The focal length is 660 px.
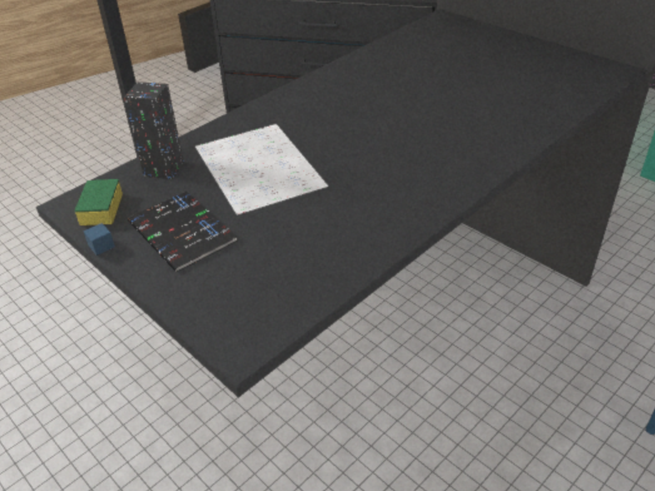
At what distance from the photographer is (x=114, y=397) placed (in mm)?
2007

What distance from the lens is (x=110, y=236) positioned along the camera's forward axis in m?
1.281

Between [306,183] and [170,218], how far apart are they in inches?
11.84

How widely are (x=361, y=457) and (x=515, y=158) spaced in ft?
2.986

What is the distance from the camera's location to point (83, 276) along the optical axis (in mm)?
2418

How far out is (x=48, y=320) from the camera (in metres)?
2.257

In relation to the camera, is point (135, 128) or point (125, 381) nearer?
point (135, 128)

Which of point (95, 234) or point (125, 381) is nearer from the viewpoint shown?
point (95, 234)

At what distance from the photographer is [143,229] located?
1.325 m

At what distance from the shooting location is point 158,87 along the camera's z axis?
1.378 m

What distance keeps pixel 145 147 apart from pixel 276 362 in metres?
0.611

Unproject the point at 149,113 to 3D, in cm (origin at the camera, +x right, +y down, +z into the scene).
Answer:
(-37.2, -27.6, 136.6)

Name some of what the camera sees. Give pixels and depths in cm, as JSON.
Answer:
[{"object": "cube", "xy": [99, 238], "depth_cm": 126.7}, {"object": "box", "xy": [154, 129], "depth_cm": 139.1}, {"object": "book", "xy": [182, 231], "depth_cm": 131.8}]

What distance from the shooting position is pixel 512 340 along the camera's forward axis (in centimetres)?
213.5

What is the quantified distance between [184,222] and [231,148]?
294 millimetres

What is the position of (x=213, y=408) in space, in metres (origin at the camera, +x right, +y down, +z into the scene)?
(-0.339, 0.483, 1.968)

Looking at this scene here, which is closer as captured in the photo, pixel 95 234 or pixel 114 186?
pixel 95 234

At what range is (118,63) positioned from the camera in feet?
8.624
